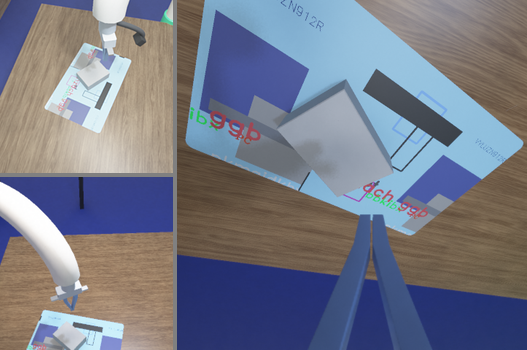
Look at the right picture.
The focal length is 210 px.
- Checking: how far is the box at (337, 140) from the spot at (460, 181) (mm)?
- 175 mm
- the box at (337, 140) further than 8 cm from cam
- Yes
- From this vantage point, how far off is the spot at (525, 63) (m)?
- 0.173 m
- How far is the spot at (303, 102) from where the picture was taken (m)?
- 0.206 m
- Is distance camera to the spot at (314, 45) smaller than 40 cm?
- Yes
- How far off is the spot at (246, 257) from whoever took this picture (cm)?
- 38.1 cm
